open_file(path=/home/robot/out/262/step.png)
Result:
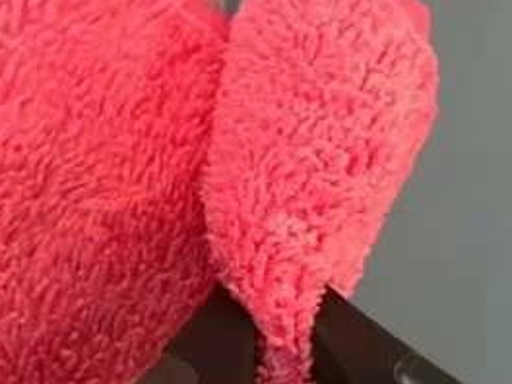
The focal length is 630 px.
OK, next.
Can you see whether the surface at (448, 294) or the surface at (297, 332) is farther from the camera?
surface at (448, 294)
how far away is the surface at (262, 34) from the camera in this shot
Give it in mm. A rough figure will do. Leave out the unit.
114
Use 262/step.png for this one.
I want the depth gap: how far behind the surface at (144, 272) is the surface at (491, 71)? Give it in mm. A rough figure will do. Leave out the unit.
105
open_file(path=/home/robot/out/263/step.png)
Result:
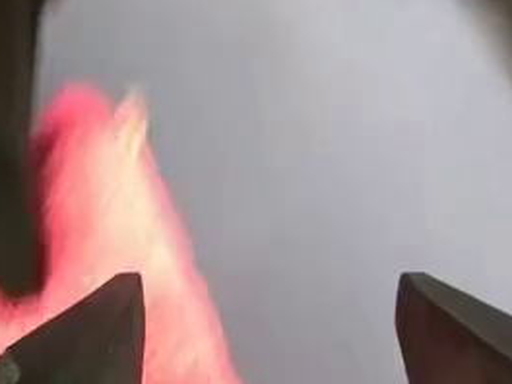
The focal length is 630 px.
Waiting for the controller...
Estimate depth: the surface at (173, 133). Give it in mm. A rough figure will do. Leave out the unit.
205
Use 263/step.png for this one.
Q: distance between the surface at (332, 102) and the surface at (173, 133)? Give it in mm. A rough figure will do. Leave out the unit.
65
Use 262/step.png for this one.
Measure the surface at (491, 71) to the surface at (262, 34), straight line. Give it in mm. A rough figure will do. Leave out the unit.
132
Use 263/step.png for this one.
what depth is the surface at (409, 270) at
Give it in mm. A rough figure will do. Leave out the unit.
214
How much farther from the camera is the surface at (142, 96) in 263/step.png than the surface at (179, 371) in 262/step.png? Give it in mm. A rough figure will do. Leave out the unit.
137
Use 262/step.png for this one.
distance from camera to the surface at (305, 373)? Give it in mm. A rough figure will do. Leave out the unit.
81
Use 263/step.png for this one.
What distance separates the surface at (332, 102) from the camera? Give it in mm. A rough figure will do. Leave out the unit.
236
